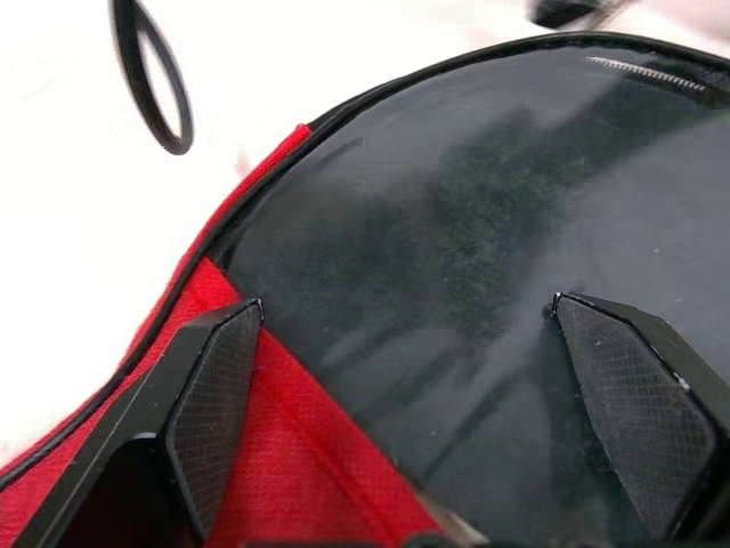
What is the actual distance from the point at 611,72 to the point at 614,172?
1.48 inches

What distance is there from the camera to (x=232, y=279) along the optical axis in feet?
0.365

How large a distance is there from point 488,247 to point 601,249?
0.096 ft

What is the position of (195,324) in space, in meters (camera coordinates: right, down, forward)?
(-0.029, 0.009, 0.079)

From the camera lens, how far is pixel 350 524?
81 millimetres

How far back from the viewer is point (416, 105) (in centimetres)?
13.9

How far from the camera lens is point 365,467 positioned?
84mm

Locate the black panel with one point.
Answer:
(456,228)

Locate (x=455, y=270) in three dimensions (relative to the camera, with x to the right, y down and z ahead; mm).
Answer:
(24, -1, 112)

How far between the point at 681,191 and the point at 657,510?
0.092m

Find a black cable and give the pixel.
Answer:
(154, 74)

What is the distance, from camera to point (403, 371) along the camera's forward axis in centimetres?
10.0

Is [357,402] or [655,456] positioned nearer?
[655,456]

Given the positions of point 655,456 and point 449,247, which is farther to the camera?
point 449,247

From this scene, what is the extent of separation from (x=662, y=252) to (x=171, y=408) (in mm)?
120

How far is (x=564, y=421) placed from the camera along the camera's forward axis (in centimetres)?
9.2

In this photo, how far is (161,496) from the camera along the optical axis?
2.49 inches

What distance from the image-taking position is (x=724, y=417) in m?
0.058
